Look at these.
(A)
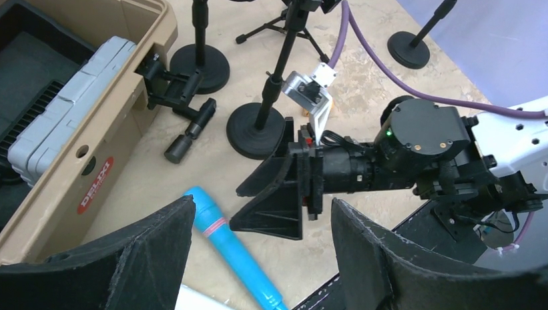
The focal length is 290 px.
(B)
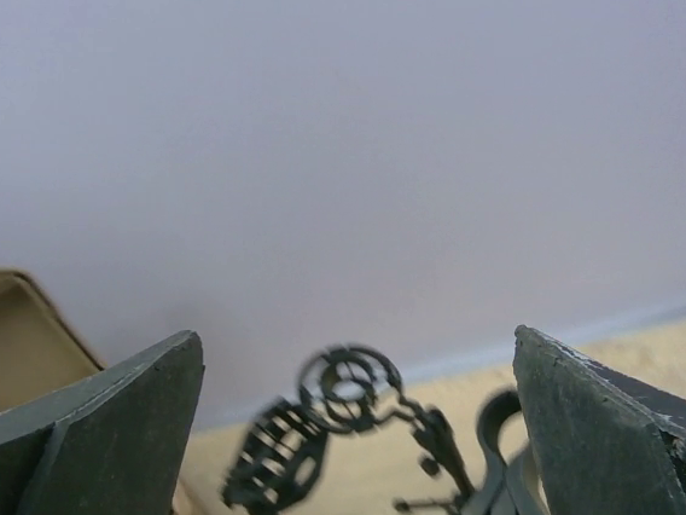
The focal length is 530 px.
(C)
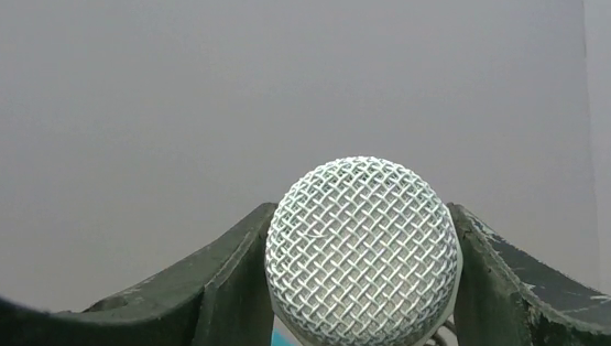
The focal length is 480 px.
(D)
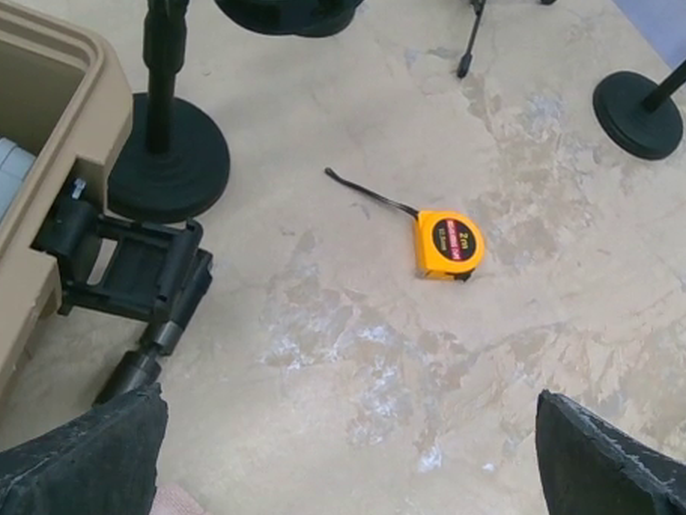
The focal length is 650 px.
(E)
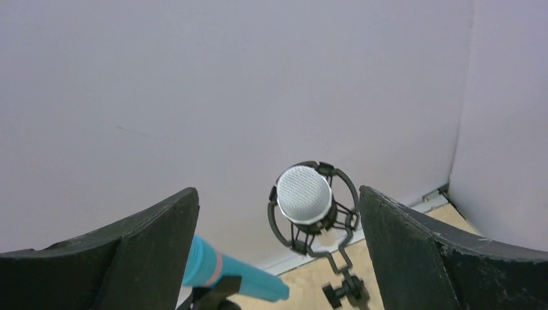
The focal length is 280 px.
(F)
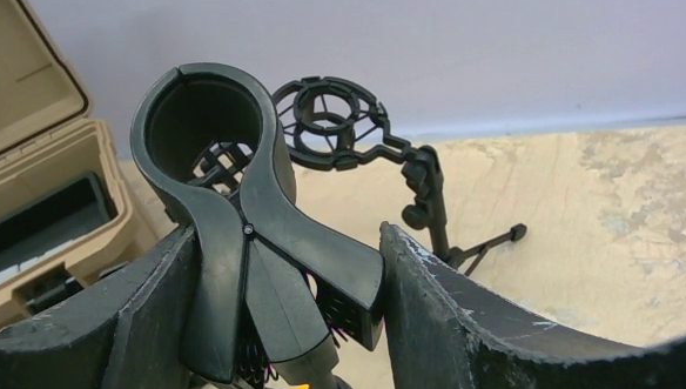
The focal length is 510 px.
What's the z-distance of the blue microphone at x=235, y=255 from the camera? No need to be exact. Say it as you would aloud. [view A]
Forty centimetres
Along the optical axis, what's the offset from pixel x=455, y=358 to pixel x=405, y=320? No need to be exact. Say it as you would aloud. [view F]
Three centimetres
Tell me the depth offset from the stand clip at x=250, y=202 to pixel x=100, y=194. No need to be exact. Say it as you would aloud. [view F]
Forty-six centimetres
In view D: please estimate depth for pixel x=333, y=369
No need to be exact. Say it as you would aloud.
Forty-seven centimetres
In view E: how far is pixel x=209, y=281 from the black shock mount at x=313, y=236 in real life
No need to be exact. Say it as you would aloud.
Eleven centimetres
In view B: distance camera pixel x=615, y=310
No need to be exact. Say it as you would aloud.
Seventy centimetres
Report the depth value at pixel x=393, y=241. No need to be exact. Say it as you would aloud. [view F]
Twelve centimetres
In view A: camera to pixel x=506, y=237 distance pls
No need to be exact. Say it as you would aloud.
Fifty-two centimetres
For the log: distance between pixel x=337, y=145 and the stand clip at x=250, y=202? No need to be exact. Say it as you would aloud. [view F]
Twenty-six centimetres
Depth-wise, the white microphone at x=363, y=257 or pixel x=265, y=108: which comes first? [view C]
The white microphone at x=363, y=257
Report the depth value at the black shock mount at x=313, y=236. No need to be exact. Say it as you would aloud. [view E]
Twenty-eight centimetres
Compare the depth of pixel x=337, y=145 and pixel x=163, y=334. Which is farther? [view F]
Pixel x=337, y=145
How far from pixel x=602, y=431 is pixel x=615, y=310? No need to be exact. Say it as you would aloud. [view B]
Seventy centimetres
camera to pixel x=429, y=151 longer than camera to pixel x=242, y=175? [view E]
Yes
